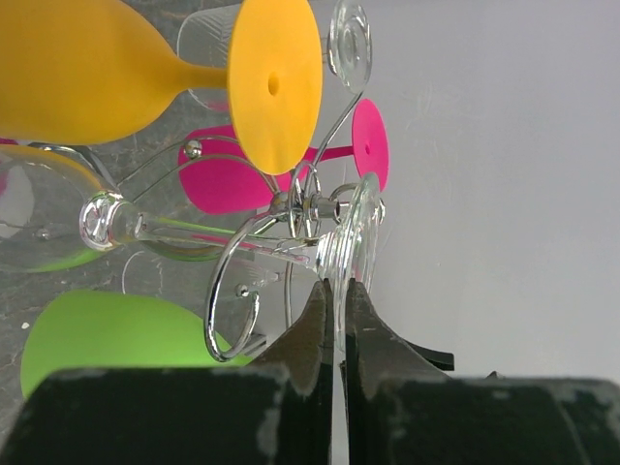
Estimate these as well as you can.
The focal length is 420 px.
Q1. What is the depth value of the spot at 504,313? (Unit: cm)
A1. 75.9 cm.

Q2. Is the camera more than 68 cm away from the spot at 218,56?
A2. No.

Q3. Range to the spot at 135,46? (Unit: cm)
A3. 18.9 cm.

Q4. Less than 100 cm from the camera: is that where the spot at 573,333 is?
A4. Yes.

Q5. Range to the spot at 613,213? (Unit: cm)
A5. 67.6 cm.

